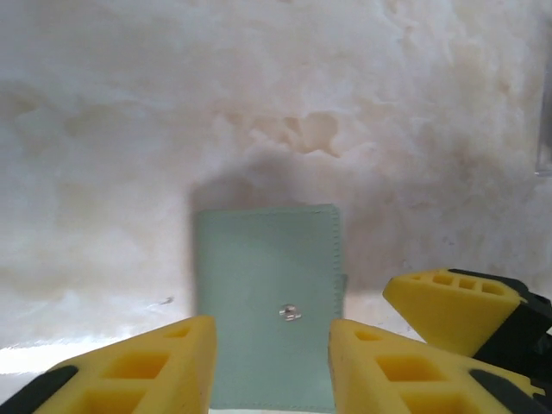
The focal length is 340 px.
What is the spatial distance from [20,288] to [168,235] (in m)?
0.066

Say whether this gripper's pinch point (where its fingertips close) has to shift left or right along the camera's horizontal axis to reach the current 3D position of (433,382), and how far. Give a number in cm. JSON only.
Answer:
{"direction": "right", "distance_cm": 2.8}

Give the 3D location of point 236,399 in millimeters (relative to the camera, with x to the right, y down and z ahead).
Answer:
(-17, 98, 175)

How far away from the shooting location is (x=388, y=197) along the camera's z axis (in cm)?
24.5

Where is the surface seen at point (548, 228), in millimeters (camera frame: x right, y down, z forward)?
(307, 21, 369)

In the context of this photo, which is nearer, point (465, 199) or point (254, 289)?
point (254, 289)

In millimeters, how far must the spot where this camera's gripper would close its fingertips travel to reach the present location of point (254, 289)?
76

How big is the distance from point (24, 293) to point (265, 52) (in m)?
0.167

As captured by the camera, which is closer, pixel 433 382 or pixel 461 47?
pixel 433 382

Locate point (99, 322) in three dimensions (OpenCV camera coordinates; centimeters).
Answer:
(-8.1, 5.3, 16.0)

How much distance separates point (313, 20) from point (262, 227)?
13.0cm

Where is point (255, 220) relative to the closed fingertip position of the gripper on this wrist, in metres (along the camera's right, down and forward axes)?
(-0.008, -0.029, 0.074)

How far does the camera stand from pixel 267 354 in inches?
6.75

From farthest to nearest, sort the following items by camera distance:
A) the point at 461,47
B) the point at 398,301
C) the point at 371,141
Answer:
1. the point at 461,47
2. the point at 371,141
3. the point at 398,301

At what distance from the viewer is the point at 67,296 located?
153 mm

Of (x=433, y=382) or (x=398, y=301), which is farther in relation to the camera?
(x=398, y=301)

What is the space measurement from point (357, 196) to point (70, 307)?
6.99 inches

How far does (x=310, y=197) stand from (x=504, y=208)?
22.8 cm

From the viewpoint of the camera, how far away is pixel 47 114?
0.143 meters

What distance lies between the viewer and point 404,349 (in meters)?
0.071

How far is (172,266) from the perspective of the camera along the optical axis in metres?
0.175

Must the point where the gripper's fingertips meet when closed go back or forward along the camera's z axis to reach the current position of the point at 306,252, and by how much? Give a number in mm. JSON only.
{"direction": "forward", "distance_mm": 71}

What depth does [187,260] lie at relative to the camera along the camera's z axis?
7.01 inches

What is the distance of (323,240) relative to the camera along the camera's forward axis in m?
0.163

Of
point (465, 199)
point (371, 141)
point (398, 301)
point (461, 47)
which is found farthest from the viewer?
point (465, 199)

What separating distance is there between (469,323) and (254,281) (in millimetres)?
117

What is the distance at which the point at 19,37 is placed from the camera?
0.136 meters
